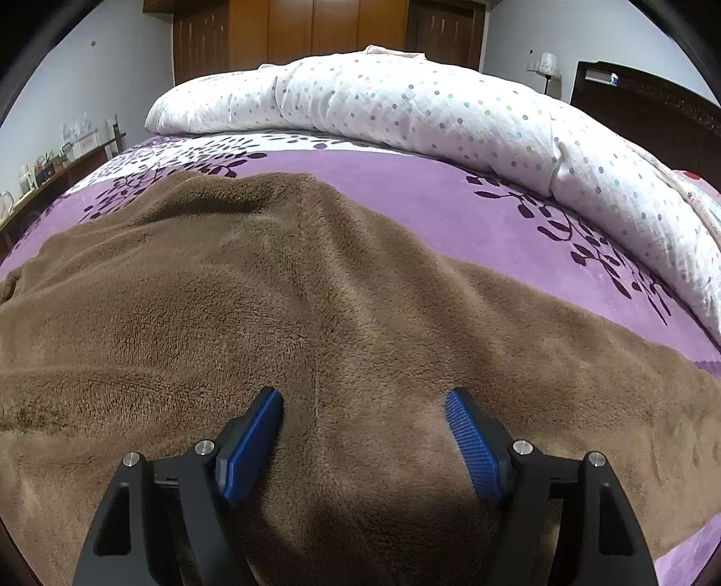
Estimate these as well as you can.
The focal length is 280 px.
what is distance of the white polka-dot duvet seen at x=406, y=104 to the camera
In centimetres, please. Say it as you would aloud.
Twenty-six centimetres
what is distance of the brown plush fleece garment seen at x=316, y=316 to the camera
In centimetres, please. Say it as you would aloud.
Eleven centimetres
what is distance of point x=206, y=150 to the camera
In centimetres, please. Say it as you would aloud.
Thirty-eight centimetres
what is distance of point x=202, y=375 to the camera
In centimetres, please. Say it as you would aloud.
Nine centimetres
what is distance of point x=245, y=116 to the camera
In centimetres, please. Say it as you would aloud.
Thirty-nine centimetres
